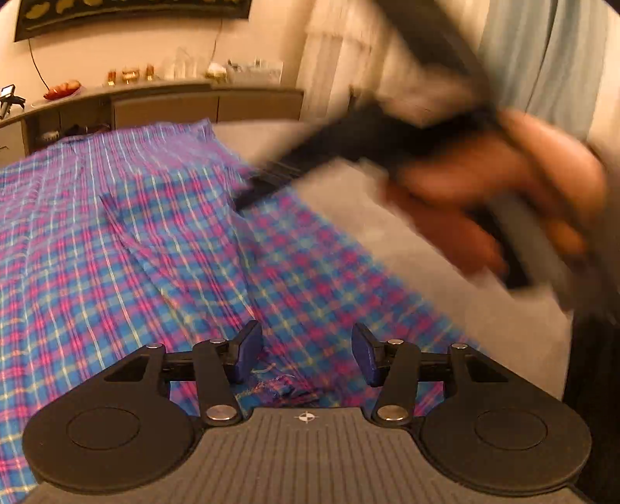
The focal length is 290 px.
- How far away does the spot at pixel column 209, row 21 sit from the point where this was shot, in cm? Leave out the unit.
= 118.1
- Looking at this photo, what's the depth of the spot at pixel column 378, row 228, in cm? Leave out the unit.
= 31.6
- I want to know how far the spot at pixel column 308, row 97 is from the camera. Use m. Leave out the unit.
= 1.691
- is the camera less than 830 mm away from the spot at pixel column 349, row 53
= No
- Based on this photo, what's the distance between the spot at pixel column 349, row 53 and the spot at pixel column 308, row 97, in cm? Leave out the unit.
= 41.3
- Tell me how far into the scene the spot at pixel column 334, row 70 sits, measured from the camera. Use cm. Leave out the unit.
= 153.0
